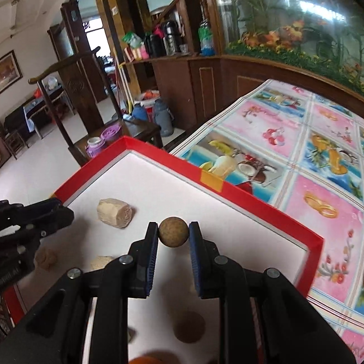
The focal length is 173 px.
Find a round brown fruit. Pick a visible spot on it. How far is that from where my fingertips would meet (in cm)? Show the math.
Where the fingertips would meet: pixel (173, 232), depth ~ 12.9 cm
Round brown fruit: pixel (173, 231), depth ~ 11.0 cm
Ahead = object depth - fingertip depth = 11.0 - 12.9 = -1.9 cm
Right of the fingertips ~ 0.0 cm
Down from the fingertips ~ -0.6 cm
Straight-line distance = sqrt(ahead**2 + right**2 + down**2) = sqrt((-1.9)**2 + 0.0**2 + (-0.6)**2) = 2.0 cm
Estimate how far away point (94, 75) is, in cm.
270.8
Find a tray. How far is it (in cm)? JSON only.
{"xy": [258, 205], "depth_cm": 13.7}
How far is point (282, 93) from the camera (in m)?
0.339
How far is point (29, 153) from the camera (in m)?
2.282
